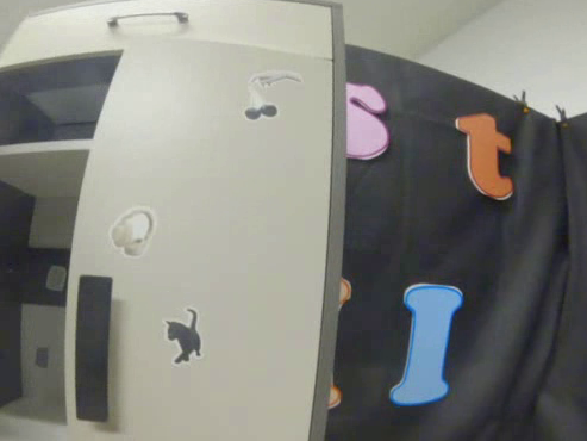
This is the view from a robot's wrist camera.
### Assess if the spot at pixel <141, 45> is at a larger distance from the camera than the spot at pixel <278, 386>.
yes

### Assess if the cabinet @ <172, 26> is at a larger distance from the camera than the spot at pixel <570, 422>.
no

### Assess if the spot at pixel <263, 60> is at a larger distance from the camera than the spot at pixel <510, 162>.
no

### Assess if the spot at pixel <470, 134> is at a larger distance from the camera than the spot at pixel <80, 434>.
yes

